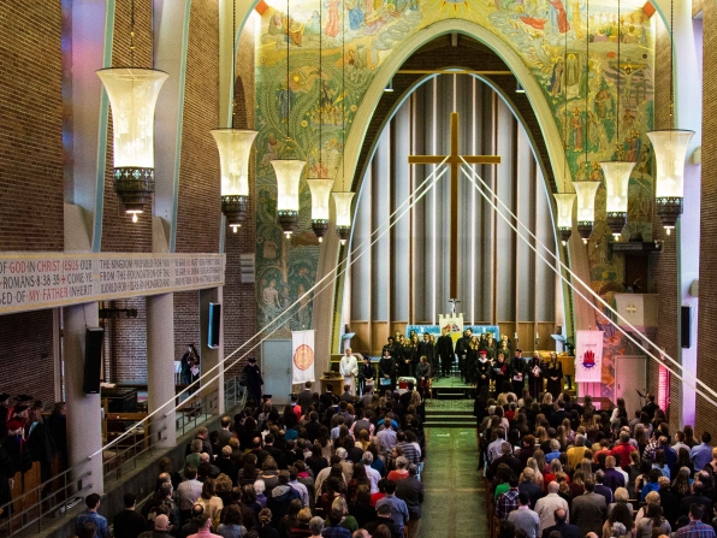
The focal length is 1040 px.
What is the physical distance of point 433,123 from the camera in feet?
93.4

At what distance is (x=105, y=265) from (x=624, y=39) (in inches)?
592

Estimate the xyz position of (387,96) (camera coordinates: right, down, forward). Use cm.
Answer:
(76, -425, 2635)

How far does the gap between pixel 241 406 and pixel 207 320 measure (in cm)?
216

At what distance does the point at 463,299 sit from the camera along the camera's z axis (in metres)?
29.1

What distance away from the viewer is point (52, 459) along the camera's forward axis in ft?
42.3

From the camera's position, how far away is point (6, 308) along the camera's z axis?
33.8 feet

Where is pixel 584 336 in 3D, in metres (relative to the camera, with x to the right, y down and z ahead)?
(4.70, 1.40, 21.37)

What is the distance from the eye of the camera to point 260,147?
82.5 feet

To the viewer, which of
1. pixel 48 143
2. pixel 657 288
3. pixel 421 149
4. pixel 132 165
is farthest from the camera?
pixel 421 149

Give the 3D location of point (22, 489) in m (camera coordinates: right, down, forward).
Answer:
(-3.72, 2.46, 11.79)

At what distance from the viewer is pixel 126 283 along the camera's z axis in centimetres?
1403

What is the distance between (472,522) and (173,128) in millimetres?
8578

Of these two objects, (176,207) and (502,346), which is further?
(502,346)

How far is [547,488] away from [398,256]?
59.9 feet

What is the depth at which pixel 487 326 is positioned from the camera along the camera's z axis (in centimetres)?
2814

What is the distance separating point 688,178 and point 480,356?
6128mm

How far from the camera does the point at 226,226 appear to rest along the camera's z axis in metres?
23.0

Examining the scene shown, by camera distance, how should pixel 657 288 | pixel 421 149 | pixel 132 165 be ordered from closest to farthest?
1. pixel 132 165
2. pixel 657 288
3. pixel 421 149

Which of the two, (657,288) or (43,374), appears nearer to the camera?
(43,374)

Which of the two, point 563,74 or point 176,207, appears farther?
point 563,74

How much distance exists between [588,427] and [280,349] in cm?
1052

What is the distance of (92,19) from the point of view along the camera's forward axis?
48.8 ft
